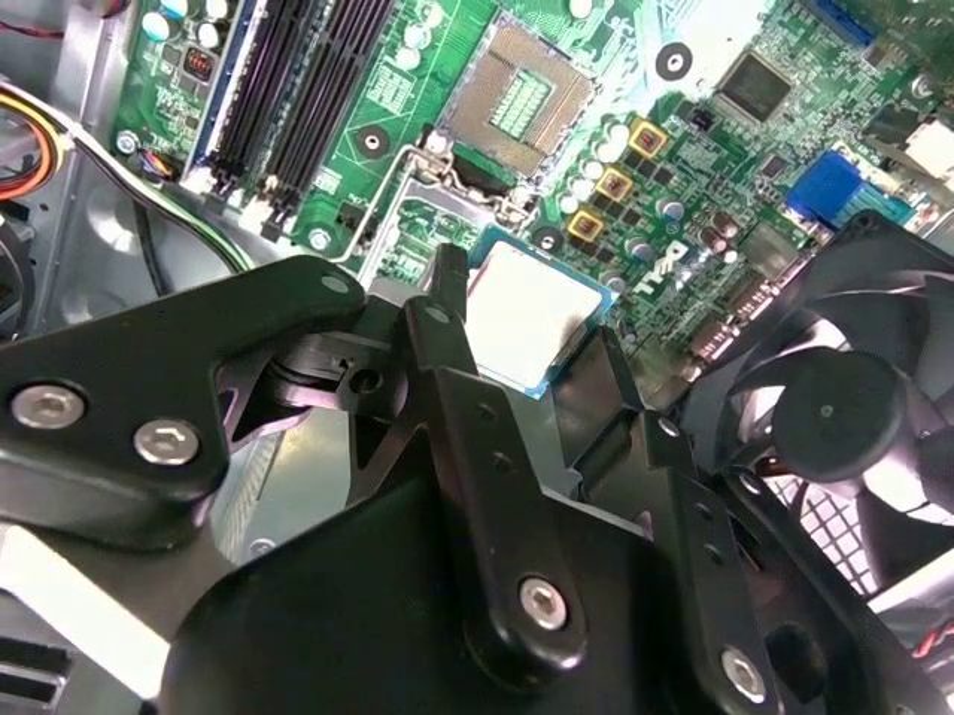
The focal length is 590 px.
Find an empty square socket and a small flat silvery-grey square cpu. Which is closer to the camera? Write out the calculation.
Empty square socket: at (520, 96), depth ≈ 20.0 cm
Small flat silvery-grey square cpu: at (537, 304), depth ≈ 14.9 cm
Comparison: 14.9 < 20.0
Closer: small flat silvery-grey square cpu
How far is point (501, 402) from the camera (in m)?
0.09
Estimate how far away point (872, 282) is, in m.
0.17
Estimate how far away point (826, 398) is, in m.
0.16
